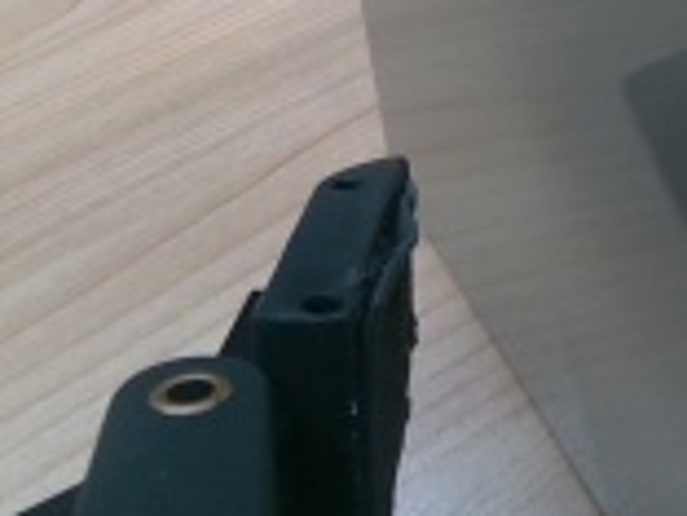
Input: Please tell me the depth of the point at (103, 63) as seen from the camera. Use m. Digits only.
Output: 0.232
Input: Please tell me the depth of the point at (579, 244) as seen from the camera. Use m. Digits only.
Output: 0.097
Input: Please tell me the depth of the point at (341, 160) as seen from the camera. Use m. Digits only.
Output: 0.197
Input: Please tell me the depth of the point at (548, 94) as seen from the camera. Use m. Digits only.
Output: 0.091
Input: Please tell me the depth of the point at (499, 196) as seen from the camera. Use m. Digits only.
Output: 0.126
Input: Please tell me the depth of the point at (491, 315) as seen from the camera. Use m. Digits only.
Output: 0.157
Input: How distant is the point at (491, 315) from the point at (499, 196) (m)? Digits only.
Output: 0.036
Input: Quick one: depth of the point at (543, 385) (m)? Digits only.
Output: 0.146
